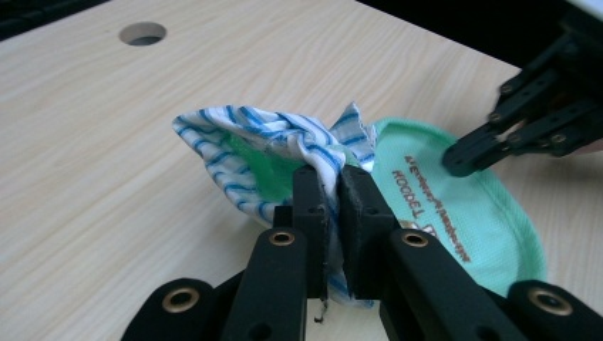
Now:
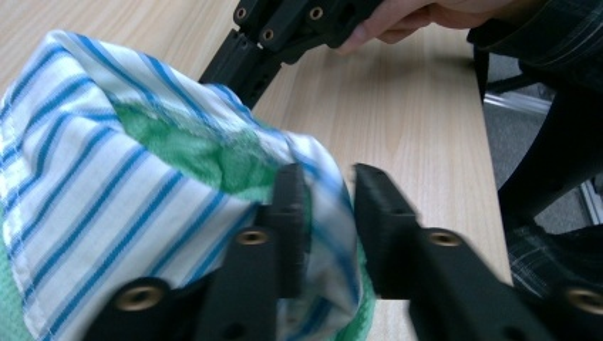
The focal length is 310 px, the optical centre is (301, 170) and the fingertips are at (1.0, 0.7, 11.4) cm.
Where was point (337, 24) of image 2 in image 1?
[568, 146]
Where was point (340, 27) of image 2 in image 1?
[568, 148]
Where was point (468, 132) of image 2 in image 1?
out of view
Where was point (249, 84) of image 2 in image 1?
[486, 161]
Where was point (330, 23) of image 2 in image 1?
[565, 145]
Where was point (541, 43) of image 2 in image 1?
out of view
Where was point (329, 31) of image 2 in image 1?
[561, 149]
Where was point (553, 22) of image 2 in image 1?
out of view
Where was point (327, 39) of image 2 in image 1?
[557, 152]
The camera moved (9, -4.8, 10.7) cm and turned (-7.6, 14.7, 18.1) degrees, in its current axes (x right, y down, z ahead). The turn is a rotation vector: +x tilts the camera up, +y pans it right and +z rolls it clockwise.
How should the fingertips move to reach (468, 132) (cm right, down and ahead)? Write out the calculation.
In image 1: out of view, so can't triangulate
Estimated depth ~ 21.2 cm
Right of the camera = (x - centre x) * depth / focal length = (468 - 301) * 21.2 / 310 = 11.4 cm
Down from the camera = (y - centre y) * depth / focal length = (132 - 170) * 21.2 / 310 = -2.6 cm
Offset = (right, down, depth) - fingertips = (11.4, -2.6, 21.2) - (1.0, 0.7, 11.4) = (10.4, -3.3, 9.8) cm
If I closed now, would that point be between the fingertips? no
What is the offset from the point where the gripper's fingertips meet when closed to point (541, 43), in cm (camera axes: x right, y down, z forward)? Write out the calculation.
In image 1: out of view, so can't triangulate
Estimated depth ~ 18.6 cm
Right of the camera ~ 14.5 cm
Down from the camera ~ -7.8 cm
Offset = (right, down, depth) - fingertips = (14.5, -7.8, 18.6) - (1.0, 0.7, 11.4) = (13.5, -8.5, 7.2) cm
If I closed now, would that point be between the fingertips? no
